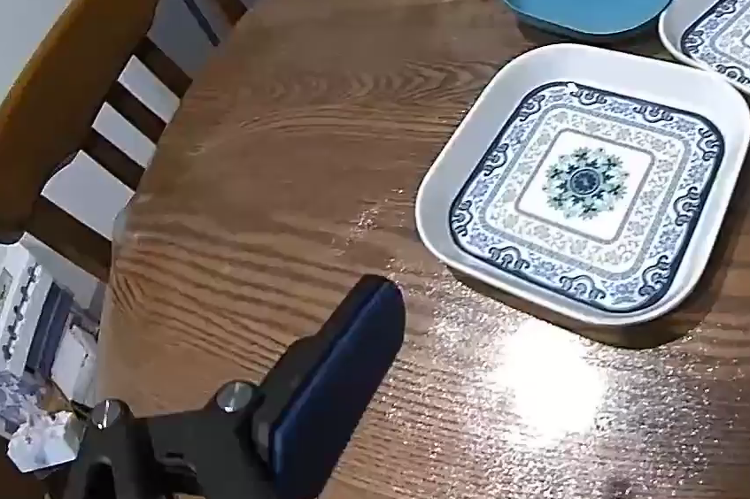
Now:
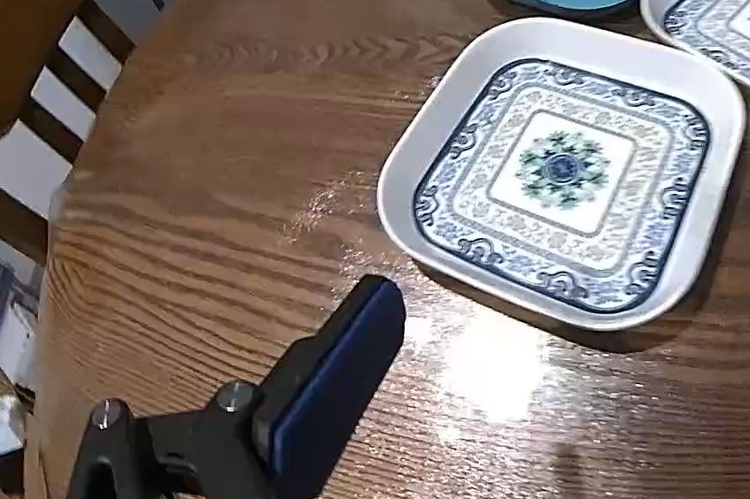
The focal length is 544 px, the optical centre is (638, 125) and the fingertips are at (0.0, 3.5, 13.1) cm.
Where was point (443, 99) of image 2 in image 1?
[475, 122]
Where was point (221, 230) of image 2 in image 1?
[275, 244]
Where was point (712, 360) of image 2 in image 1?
[720, 356]
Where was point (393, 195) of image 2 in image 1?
[429, 210]
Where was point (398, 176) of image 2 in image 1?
[434, 193]
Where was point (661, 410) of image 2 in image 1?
[670, 402]
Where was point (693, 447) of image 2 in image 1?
[699, 437]
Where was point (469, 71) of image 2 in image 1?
[500, 95]
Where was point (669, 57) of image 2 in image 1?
[684, 74]
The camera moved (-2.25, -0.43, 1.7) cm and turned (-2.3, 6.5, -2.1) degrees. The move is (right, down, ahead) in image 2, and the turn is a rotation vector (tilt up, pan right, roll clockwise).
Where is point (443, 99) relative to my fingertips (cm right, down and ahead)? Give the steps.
Match in image 1: (475, 122)
Lens distortion: too large to triangulate
Estimated depth: about 25.5 cm
Right of the camera: about -9.6 cm
Down from the camera: about -1.3 cm
From the fingertips = (right, down, depth) - fingertips = (-9.6, -1.3, 25.5) - (0.0, 3.5, 13.1) = (-9.6, -4.8, 12.4) cm
Would closing now pinch that exact spot? no
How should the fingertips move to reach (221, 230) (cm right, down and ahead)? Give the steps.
Match in image 1: (275, 244)
Lens distortion: too large to triangulate
Estimated depth: about 21.9 cm
Right of the camera: about -21.8 cm
Down from the camera: about 5.5 cm
From the fingertips = (right, down, depth) - fingertips = (-21.8, 5.5, 21.9) - (0.0, 3.5, 13.1) = (-21.8, 2.0, 8.8) cm
Would closing now pinch that exact spot? no
